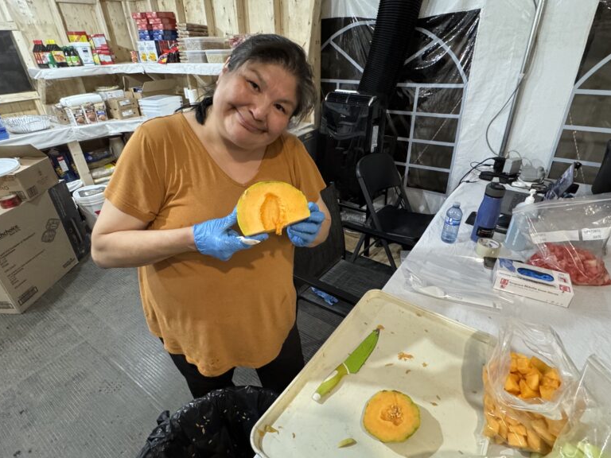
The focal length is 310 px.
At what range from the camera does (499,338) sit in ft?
2.45

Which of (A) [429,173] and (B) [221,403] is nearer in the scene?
(B) [221,403]

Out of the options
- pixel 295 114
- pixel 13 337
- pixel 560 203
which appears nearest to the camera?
pixel 295 114

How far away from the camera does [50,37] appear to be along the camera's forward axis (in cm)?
292

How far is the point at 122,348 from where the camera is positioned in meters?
1.94

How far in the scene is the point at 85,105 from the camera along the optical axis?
111 inches

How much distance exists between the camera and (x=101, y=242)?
2.59 ft

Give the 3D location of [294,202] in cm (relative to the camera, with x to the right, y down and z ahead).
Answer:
(-3, -7, 85)

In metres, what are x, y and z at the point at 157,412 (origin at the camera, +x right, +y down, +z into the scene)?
(-0.76, 0.95, 1.59)

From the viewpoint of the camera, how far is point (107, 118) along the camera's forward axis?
302 centimetres

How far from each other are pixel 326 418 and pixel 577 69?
8.69 feet

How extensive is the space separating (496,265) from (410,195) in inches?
78.2

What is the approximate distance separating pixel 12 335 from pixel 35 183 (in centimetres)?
107

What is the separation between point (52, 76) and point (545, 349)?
3765mm

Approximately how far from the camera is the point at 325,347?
0.84 m

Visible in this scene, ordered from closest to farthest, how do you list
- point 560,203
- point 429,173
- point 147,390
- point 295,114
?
point 295,114 → point 560,203 → point 147,390 → point 429,173

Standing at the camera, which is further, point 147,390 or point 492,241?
point 147,390

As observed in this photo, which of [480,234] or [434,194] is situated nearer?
[480,234]

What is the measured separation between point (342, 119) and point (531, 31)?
1356 mm

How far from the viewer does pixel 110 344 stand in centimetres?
197

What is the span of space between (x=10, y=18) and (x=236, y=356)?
11.7 ft

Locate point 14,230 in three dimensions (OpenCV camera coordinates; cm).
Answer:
(-206, 1, 219)

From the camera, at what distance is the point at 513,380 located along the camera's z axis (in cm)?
66
